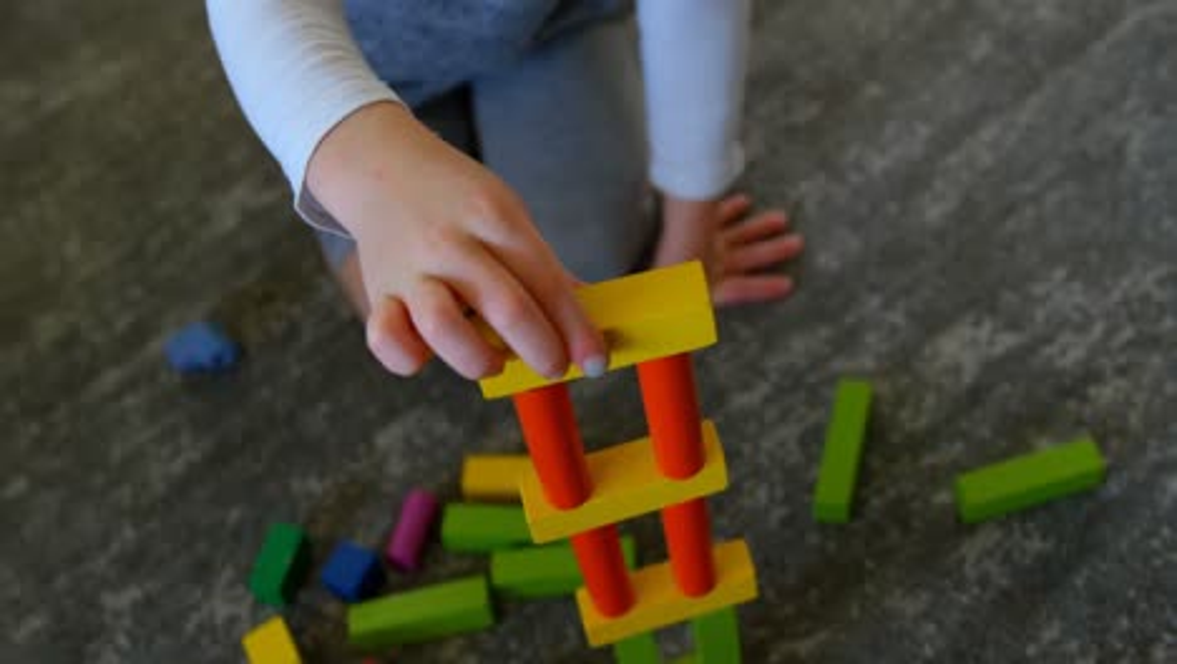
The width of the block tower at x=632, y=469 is 7.3 centimetres.
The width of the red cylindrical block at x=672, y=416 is 1.8 centimetres.
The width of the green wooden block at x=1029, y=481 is 2.3 centimetres.
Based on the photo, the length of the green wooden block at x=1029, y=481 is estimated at 7.0 centimetres.
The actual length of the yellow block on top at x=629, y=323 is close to 8.1 centimetres.
